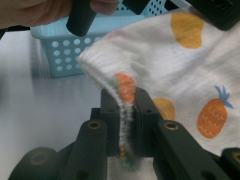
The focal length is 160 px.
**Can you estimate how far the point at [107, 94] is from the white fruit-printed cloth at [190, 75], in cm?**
About 6.3 cm.

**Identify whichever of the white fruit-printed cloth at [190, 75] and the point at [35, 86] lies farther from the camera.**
The point at [35, 86].

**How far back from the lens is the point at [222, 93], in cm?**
About 12.2 cm.

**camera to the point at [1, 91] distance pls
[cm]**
About 23.8 cm.

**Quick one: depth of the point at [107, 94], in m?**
About 0.093 m.

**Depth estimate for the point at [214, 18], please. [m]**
About 0.125 m.

